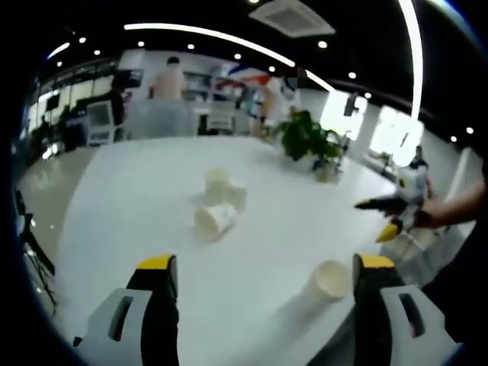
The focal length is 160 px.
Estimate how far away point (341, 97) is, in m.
4.69
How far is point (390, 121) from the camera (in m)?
3.67
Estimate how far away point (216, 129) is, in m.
2.73
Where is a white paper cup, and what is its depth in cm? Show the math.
Position in the image: (214, 220)
Edges: (213, 206), (218, 237)
Size in the image = √((218 − 213)² + (237 − 206)²) = 31 px
Real size ≈ 6.8 cm
Distance = focal length × real size ÷ size in the image = 160 × 6.8 ÷ 31 = 35.1 cm
